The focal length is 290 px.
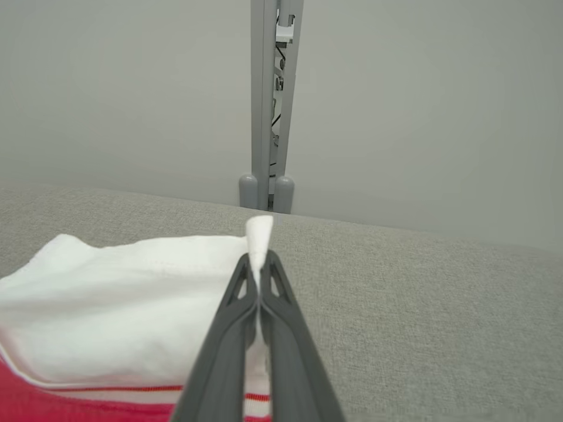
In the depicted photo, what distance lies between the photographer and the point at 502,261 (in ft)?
0.935

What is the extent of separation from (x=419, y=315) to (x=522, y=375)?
70mm

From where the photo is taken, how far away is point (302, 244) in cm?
27.3

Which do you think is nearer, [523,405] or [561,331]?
[523,405]

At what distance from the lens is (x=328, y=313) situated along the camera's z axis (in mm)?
211

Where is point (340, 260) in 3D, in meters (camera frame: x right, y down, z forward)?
(0.052, 0.044, 0.260)

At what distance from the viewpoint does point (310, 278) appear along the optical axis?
0.238 m

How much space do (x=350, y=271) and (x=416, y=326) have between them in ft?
0.210

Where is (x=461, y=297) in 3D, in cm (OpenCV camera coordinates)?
(14.4, 7.0, 23.9)

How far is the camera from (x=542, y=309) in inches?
9.35

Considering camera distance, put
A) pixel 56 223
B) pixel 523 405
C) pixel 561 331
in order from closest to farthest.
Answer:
pixel 523 405 < pixel 561 331 < pixel 56 223

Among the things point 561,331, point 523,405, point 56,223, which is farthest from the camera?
point 56,223

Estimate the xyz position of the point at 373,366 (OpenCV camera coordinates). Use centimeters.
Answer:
(5.8, 9.9, 18.3)

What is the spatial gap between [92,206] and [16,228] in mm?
72

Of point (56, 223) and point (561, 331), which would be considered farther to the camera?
point (56, 223)

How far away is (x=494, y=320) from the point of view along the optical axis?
0.731 ft

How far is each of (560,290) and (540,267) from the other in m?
0.028

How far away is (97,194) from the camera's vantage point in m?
0.318

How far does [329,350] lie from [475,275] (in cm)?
16.1

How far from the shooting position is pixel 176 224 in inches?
11.13

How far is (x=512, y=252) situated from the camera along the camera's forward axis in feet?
0.988

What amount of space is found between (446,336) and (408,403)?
0.062 meters

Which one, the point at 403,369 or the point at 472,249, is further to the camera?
the point at 472,249
